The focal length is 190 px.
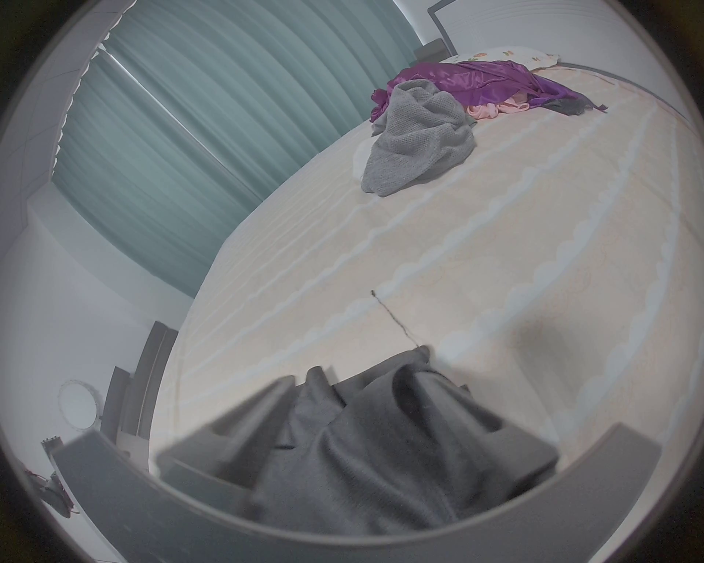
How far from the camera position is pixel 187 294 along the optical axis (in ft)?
6.293

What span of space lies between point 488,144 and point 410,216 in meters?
0.173

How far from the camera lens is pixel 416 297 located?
0.149 m

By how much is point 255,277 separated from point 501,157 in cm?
46.5

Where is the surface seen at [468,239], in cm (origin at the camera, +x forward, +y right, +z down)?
(14.7, 10.1, -3.7)

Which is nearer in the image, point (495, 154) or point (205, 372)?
point (495, 154)

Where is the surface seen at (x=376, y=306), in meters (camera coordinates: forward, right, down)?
(0.167, 0.022, 0.022)

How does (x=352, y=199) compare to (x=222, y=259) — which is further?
(x=222, y=259)

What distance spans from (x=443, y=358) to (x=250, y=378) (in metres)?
0.229

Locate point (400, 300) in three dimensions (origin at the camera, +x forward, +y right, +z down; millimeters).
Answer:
(157, 41, 16)

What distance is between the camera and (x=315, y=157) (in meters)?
0.945

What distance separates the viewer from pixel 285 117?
0.994 m

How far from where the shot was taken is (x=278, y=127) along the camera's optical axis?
3.382 ft

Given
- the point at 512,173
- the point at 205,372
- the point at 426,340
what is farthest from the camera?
the point at 205,372

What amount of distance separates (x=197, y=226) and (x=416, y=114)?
6.345 feet

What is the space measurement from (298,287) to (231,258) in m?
0.583

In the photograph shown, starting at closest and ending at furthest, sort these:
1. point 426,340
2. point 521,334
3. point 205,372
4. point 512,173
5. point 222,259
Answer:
1. point 521,334
2. point 426,340
3. point 512,173
4. point 205,372
5. point 222,259

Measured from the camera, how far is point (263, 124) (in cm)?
98.8

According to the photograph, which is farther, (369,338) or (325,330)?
(325,330)

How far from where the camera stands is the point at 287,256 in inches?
13.40

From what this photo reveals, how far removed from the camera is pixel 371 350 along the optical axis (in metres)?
0.147

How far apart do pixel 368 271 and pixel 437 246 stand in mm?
72

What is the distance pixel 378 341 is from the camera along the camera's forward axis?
5.81 inches
